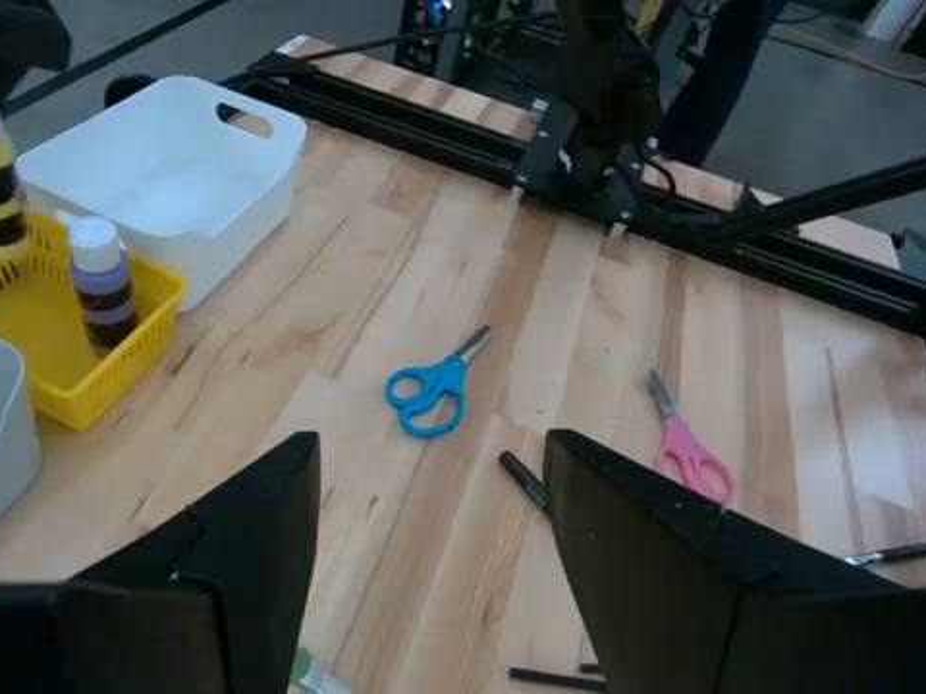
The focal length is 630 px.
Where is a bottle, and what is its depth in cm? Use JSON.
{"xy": [97, 263], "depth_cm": 35.9}
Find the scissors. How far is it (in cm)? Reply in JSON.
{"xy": [440, 376], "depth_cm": 45.4}
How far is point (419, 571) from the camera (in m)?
0.359
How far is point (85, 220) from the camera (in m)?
0.360
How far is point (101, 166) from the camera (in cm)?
49.5
